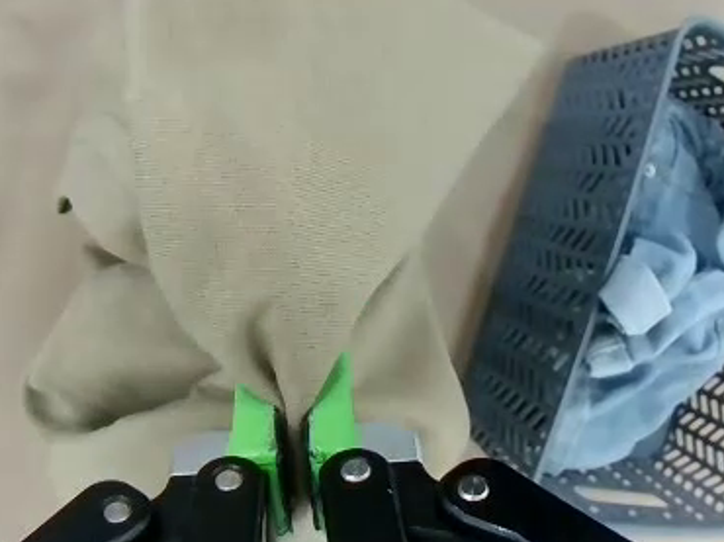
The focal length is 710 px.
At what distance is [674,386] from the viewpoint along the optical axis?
1.401ft

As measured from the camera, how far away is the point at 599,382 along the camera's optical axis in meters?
0.41

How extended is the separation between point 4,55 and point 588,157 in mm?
352

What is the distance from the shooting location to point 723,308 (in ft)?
1.13

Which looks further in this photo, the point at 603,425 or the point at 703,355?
the point at 603,425

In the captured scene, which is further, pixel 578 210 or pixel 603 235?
pixel 578 210

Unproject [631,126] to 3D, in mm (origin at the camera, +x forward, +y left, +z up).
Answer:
(373, -151, 80)

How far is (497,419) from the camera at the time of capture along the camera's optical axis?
42.7cm

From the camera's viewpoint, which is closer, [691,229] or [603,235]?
[603,235]

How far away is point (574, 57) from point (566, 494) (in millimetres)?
292

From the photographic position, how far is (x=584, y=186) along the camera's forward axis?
404mm

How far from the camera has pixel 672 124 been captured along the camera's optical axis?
0.43 m

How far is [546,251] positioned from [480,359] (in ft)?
0.30

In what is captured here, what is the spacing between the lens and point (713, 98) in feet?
1.48

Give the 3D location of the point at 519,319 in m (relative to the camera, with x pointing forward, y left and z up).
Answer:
(0.437, -0.098, -0.031)

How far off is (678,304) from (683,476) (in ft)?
0.80

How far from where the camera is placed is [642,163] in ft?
1.15

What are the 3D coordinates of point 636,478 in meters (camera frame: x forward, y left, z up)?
(0.493, -0.203, -0.160)

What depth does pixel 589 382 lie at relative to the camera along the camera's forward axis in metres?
0.41

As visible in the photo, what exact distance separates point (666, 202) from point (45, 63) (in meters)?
0.38

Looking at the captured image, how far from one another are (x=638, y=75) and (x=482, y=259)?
0.16 meters
